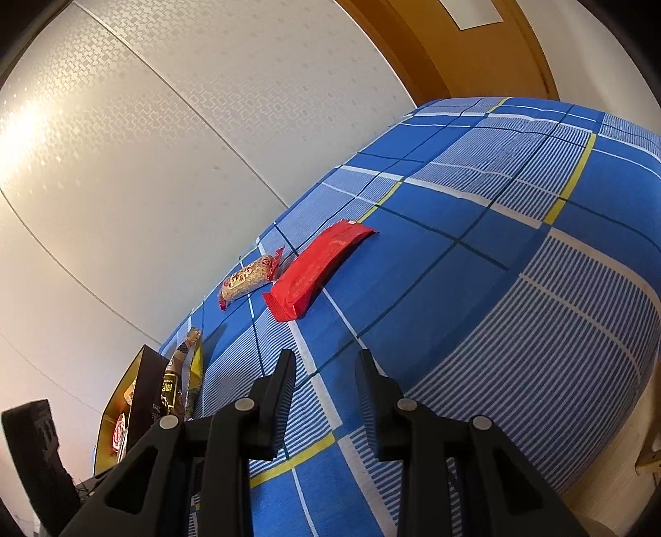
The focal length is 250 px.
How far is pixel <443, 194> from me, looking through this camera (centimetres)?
18.7 centimeters.

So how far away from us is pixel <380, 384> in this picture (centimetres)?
8.5 centimeters.

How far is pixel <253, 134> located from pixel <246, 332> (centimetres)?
32.6 centimeters.

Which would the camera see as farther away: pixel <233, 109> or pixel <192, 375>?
Pixel <233, 109>.

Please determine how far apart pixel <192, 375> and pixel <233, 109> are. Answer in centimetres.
40.4 centimeters.

